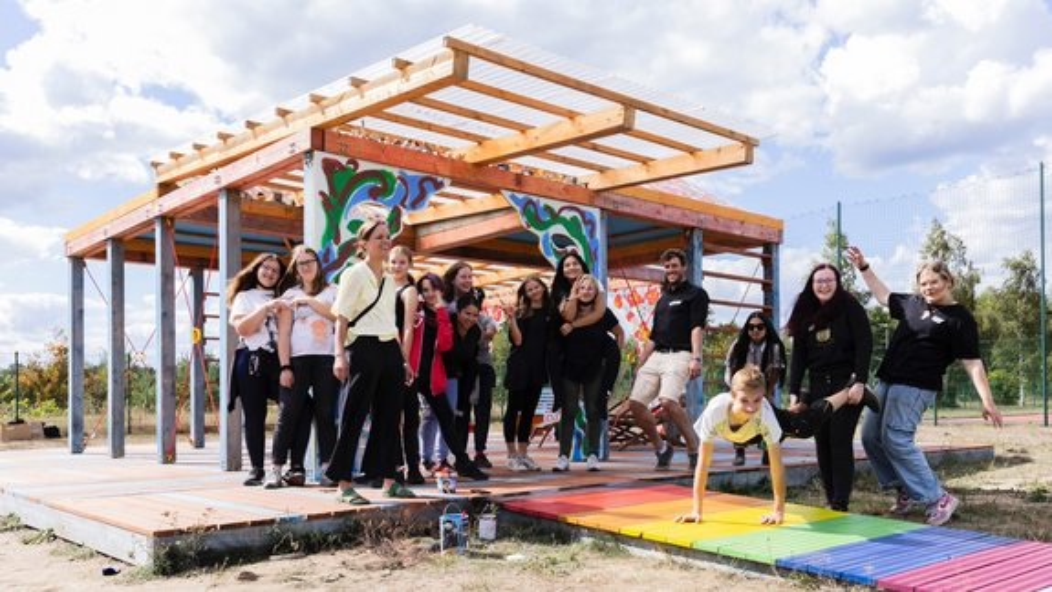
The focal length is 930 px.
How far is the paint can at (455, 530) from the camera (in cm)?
474.6
